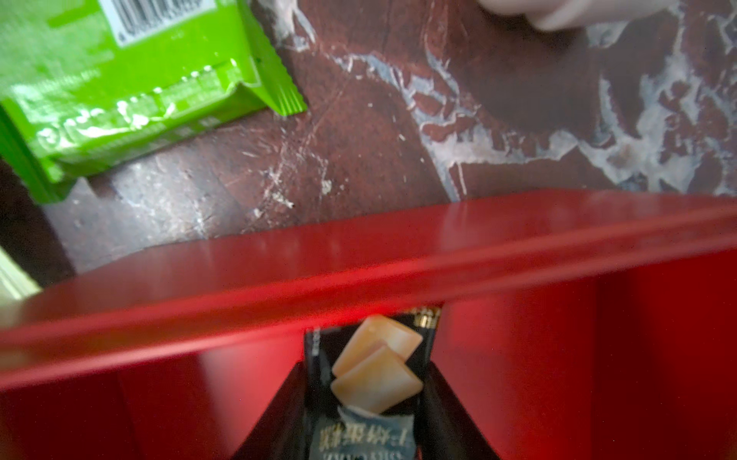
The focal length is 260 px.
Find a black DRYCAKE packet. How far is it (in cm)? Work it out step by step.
Location: (359, 427)
Endpoints: (307, 383), (423, 383)
Size in pixels = 423 - 307 = 116 px
Actual size ≈ 3.3 cm
Depth = focal length · actual size / size in pixels = 260 · 3.3 / 116 = 7.4 cm
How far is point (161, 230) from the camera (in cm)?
8.8
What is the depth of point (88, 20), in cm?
6.4
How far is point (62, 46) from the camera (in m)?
0.064
